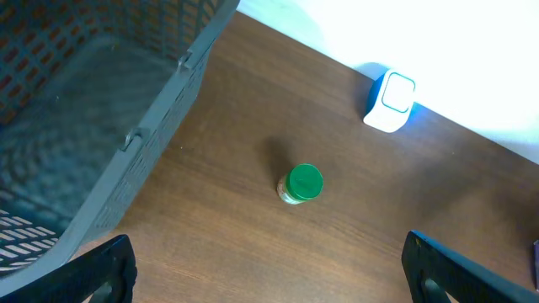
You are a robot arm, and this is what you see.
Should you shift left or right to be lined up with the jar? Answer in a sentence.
That's right.

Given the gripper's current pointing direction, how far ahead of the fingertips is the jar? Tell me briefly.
Something like 34.4 cm.

